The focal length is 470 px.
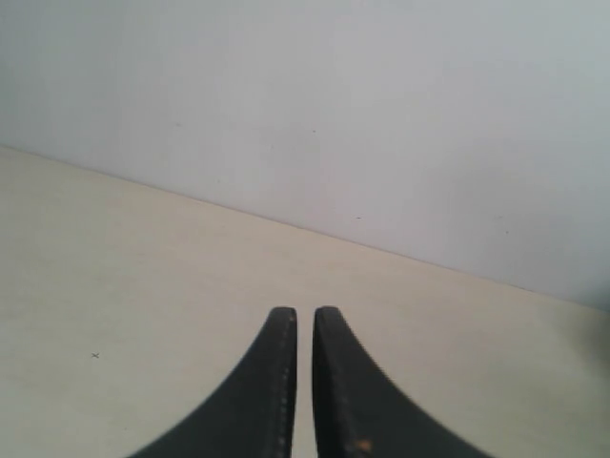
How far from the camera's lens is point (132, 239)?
0.661m

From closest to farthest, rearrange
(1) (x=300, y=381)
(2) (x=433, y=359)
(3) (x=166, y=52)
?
(1) (x=300, y=381)
(2) (x=433, y=359)
(3) (x=166, y=52)

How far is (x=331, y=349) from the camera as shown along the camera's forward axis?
93 millimetres

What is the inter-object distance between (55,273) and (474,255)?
1.846 feet

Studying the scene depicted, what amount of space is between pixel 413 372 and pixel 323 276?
0.617 feet

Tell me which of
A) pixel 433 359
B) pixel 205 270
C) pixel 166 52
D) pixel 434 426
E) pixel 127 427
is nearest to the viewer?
pixel 434 426

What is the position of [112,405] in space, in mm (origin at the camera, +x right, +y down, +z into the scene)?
(-166, 168, 413)

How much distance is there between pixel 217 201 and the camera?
31.18 inches

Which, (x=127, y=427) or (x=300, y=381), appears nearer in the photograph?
(x=127, y=427)

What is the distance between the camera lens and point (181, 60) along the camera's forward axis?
0.702 meters

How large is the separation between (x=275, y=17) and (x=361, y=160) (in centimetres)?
22.8

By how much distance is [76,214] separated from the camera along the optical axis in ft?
2.300

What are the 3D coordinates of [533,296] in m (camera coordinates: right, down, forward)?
(0.331, 0.122, 0.681)

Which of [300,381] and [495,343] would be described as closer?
[300,381]

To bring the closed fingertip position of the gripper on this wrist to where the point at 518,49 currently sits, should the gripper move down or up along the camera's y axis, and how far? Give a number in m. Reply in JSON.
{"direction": "up", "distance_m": 0.227}

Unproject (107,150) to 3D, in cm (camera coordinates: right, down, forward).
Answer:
(-33.8, -10.5, 81.5)

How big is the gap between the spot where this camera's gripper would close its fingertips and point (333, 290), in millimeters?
504

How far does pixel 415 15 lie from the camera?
58.3 centimetres

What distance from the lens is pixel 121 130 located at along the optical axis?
789mm

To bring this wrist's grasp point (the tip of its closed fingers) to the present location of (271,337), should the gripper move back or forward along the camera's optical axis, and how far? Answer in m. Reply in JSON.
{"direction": "back", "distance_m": 0.023}

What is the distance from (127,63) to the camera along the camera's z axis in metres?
0.732

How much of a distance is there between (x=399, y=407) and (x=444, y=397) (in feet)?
1.483

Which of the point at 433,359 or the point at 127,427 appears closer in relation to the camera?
the point at 127,427

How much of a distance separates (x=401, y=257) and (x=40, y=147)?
2.191ft

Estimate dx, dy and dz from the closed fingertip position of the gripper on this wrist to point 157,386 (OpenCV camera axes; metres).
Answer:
(-0.136, 0.128, 0.318)

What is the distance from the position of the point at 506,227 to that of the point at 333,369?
0.640 m

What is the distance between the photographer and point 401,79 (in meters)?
0.619
